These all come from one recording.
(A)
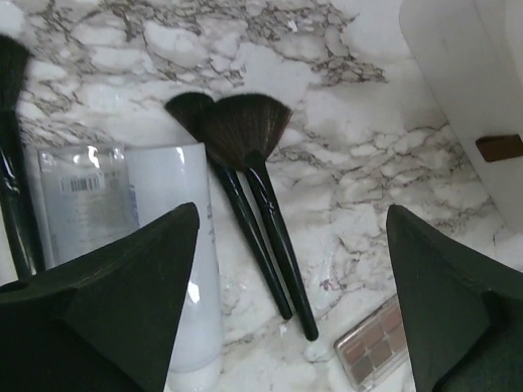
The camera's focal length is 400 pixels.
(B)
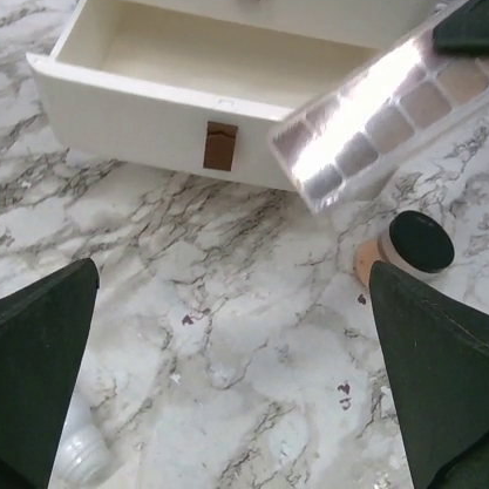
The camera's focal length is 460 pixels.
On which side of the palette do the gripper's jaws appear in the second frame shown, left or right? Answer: left
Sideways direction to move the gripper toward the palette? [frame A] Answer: right
